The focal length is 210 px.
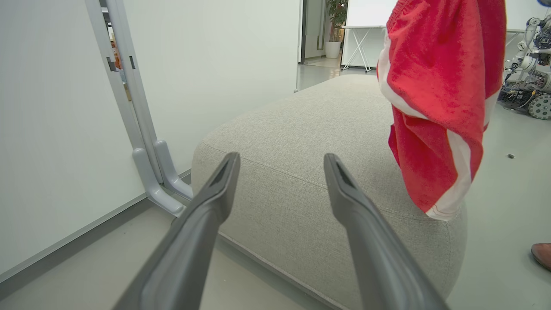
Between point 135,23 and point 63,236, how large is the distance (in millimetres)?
599

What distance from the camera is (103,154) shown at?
0.566 m

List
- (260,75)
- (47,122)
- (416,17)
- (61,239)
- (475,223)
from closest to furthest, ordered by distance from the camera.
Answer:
(416,17)
(47,122)
(61,239)
(475,223)
(260,75)

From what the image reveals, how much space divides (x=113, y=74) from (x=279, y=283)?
2.251 ft

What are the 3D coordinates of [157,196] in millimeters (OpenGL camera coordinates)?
(-382, -156, -675)

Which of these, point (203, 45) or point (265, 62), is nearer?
point (203, 45)

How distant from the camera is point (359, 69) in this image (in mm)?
3522

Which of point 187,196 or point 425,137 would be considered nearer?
point 425,137

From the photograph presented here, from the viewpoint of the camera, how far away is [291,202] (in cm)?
35.0

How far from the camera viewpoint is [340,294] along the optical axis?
34.9 centimetres

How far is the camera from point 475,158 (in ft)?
0.640

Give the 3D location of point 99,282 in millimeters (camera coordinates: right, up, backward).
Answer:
(-441, -335, -501)

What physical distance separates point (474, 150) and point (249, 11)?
3.084 ft

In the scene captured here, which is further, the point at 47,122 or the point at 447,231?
the point at 47,122

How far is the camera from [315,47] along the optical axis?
4.684m

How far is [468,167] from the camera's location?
20.5 cm

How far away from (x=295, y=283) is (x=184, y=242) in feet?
1.423

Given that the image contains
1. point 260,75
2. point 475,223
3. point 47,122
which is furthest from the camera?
point 260,75

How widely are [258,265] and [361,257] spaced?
559mm

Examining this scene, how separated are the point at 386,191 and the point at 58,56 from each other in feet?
2.335

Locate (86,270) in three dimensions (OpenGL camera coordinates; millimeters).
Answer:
(-500, -322, -527)

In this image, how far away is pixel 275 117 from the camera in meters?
0.520

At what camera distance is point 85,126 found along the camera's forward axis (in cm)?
51.6
